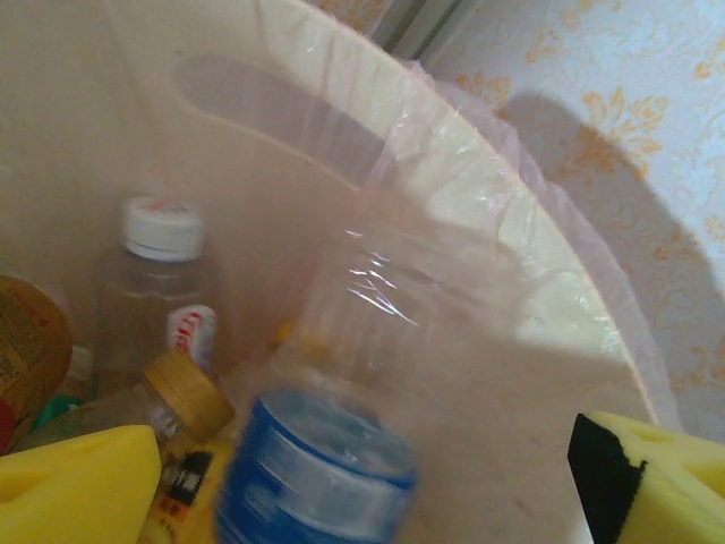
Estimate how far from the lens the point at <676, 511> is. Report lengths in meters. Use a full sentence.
The point at <676, 511> is at a depth of 0.062 meters.
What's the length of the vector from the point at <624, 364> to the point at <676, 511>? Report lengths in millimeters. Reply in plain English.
Straight-line distance, the point at <624, 364> to the point at <676, 511>: 83 millimeters.
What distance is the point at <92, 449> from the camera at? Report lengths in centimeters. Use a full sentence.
From the viewpoint of this photo, the point at <92, 449> is 7.9 centimeters away.
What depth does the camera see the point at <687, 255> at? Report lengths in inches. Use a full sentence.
The estimated depth of the point at <687, 255> from the camera is 9.5 inches.
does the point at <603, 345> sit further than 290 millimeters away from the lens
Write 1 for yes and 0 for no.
0
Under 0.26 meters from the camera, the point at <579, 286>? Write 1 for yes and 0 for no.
1
